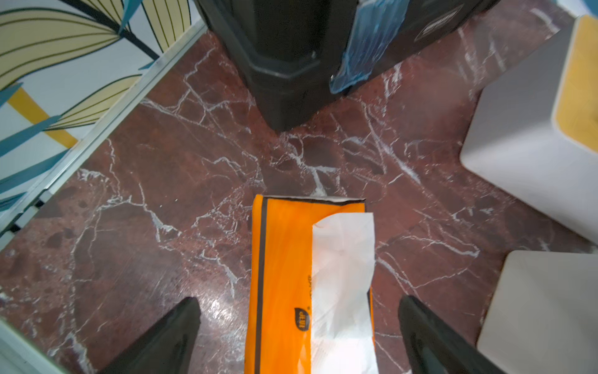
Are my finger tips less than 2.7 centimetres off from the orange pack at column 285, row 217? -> No
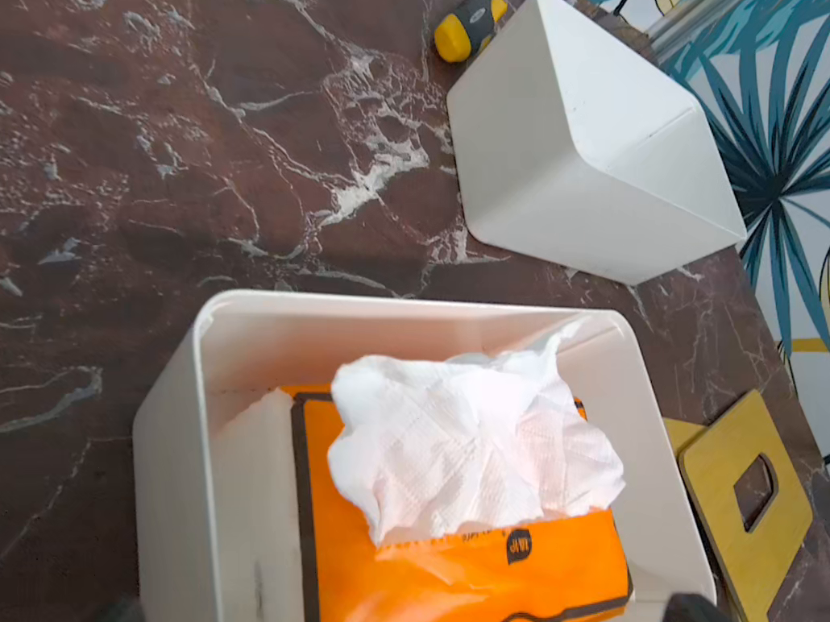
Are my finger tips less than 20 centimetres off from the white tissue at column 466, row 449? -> Yes
